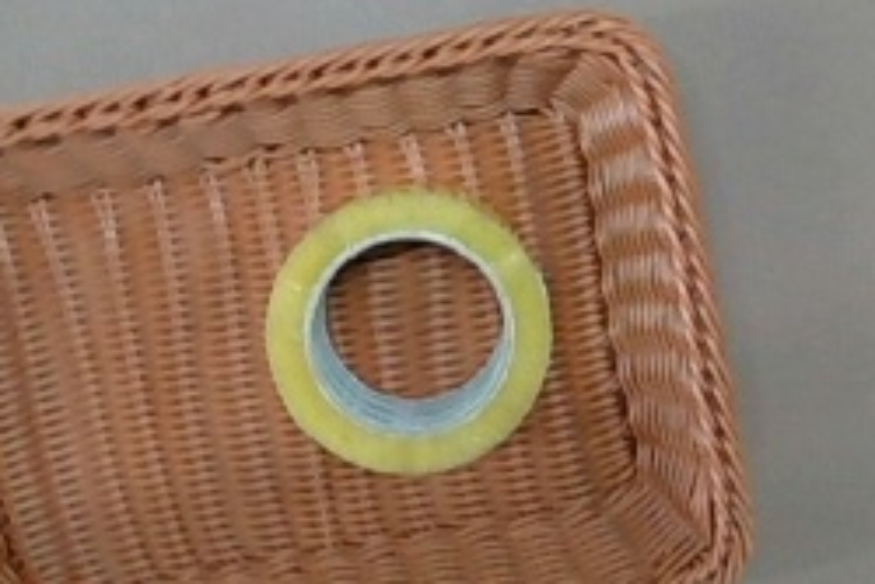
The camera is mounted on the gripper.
Which object is smaller, the tape or the brown basket at pixel [89, 491], in terms of real physical size?
[a] the tape
[b] the brown basket

a

State whether the tape lies to the right or left of the brown basket at pixel [89, 491] as seen in the image.
[a] left
[b] right

b

